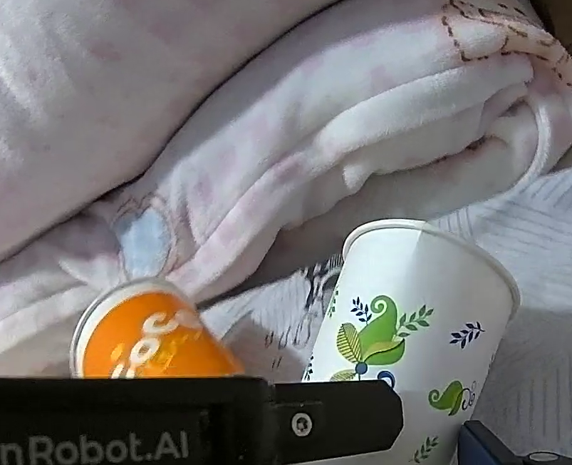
1. Is the spot at <430, 303> or the spot at <154, 427> the nearer one?
(1) the spot at <154, 427>
(2) the spot at <430, 303>
1
2. depth of the spot at <389, 93>
(1) 54 mm
(2) 249 mm
(3) 531 mm
(4) 116 mm
2
3. Work out how far the spot at <142, 446> is from the camera's viewpoint.
(1) 68 mm
(2) 145 mm
(3) 32 mm
1
4. The spot at <90, 110> — depth?
(1) 296 mm
(2) 187 mm
(3) 118 mm
1
5. What is the distance between the camera and the spot at <404, 264>?
(1) 133 mm
(2) 70 mm
(3) 36 mm
1
